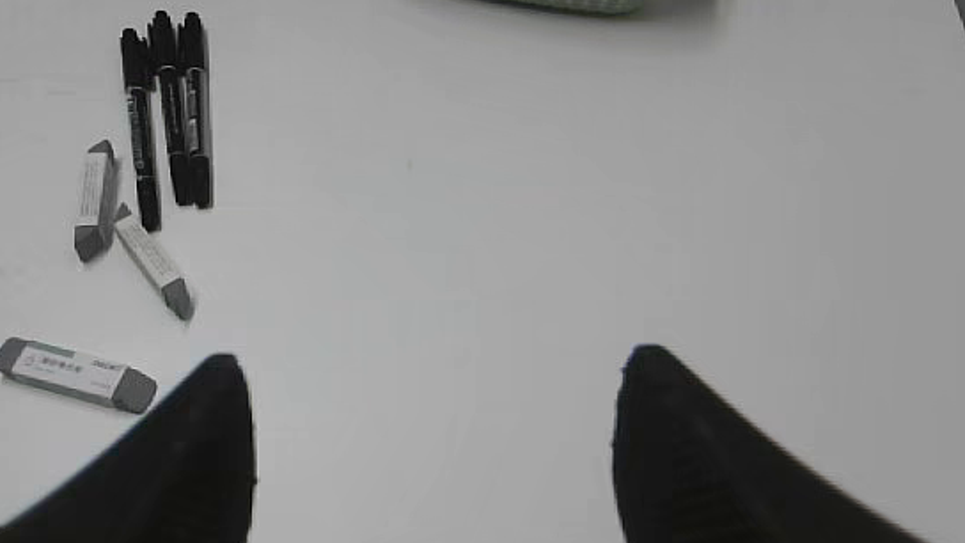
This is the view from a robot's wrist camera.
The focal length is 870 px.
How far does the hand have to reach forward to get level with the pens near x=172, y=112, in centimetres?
About 33.2 cm along the axis.
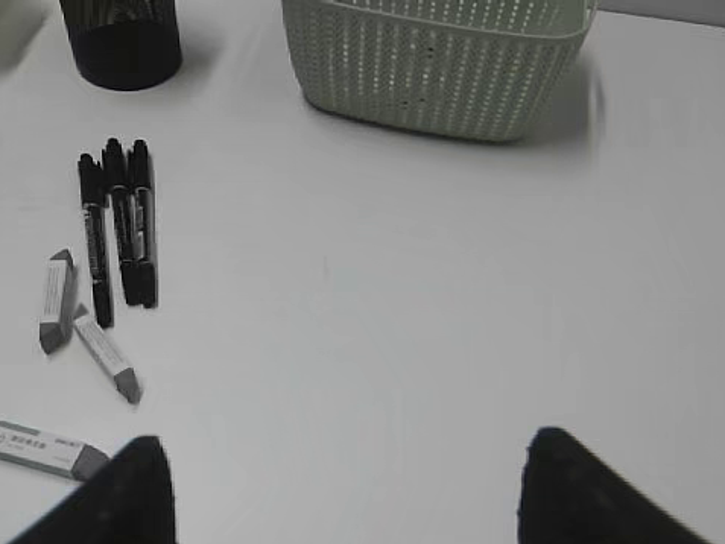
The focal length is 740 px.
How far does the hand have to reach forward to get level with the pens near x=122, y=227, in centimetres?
About 33.2 cm along the axis.
